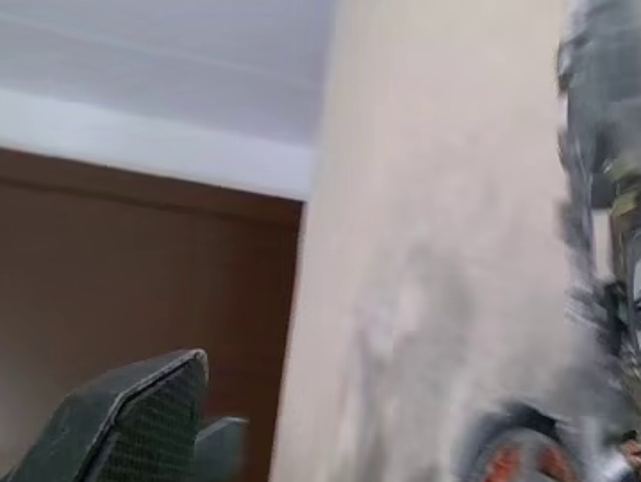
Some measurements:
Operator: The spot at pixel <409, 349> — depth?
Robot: 0.377 metres
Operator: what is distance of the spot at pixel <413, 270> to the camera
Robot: 0.398 metres
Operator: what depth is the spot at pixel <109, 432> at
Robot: 0.073 metres
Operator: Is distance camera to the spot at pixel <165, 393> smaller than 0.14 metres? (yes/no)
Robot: yes
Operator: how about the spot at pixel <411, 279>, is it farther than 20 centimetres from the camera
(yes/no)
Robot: yes
